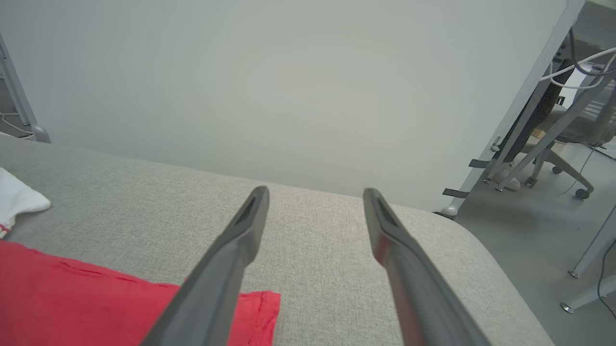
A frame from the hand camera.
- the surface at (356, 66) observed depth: 18.7 inches
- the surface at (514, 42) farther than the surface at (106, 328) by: 10.1 inches
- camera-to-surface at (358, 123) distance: 21.1 inches
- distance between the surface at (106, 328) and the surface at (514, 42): 27.3 inches
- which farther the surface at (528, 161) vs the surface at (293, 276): the surface at (528, 161)
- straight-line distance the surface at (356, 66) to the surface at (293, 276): 16.3 inches
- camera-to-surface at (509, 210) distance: 46.5 inches
